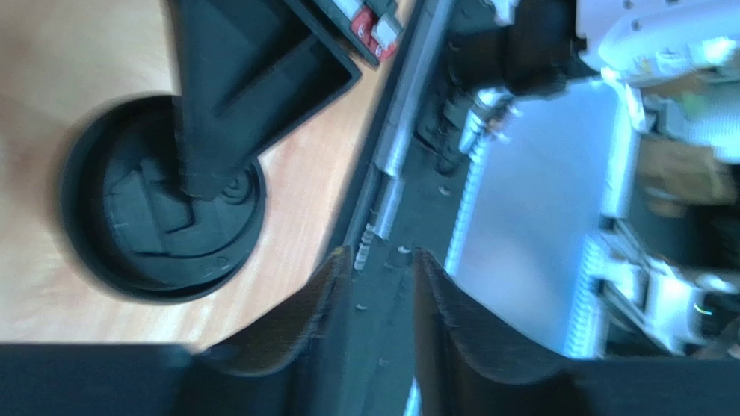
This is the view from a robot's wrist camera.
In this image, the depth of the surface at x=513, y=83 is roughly 0.434 meters.
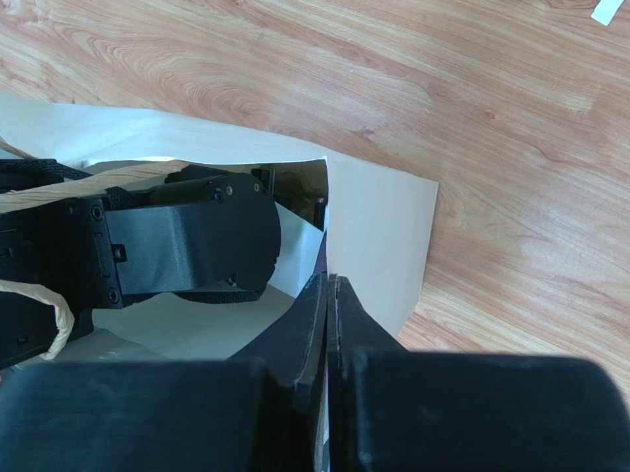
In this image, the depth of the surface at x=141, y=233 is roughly 0.176 meters.
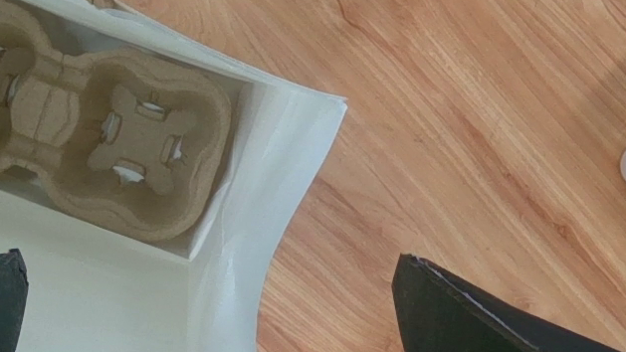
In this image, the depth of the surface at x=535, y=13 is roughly 0.439 meters.
